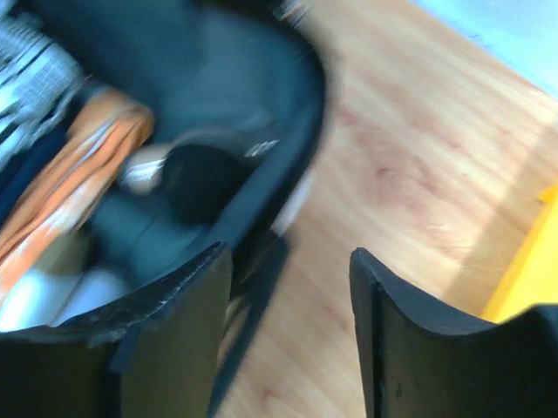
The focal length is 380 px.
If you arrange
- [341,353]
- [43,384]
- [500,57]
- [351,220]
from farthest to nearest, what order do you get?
[500,57]
[351,220]
[341,353]
[43,384]

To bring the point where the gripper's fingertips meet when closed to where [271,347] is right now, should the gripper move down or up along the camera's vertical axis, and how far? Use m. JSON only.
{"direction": "down", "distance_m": 0.078}

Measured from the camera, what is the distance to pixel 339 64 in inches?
12.57

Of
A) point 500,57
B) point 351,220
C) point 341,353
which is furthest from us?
point 500,57

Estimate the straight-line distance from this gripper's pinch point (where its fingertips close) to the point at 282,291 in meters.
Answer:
0.13

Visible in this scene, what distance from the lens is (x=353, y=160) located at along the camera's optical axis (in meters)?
0.29

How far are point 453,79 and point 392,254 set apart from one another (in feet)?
0.54

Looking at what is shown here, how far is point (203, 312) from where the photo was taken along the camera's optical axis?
115 millimetres

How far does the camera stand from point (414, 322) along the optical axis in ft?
0.23

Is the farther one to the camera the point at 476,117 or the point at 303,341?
the point at 476,117

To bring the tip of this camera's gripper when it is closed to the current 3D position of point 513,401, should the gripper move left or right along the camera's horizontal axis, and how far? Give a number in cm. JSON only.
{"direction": "right", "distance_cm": 2.1}

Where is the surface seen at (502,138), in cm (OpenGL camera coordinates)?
(18.1, 5.7, -28.8)

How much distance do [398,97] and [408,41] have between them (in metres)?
0.06

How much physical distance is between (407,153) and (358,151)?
0.04 m

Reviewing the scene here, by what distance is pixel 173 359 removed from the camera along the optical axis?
0.09m

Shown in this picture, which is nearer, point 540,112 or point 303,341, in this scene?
point 303,341

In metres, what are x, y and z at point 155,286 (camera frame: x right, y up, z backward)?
(-0.032, -0.021, -0.101)

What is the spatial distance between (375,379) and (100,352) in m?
0.07

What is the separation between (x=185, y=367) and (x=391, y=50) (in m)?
0.31

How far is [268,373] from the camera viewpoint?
253 millimetres

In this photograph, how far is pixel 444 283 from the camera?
0.26m

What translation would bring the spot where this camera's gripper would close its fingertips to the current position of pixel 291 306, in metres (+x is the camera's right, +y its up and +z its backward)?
(0.005, -0.052, -0.115)

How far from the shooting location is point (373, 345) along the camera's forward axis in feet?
0.33

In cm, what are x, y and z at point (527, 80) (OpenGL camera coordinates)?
(21.2, 11.0, -30.2)

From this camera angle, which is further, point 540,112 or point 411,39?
point 411,39

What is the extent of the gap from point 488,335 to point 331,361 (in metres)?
0.23

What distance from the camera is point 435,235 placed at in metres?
0.27
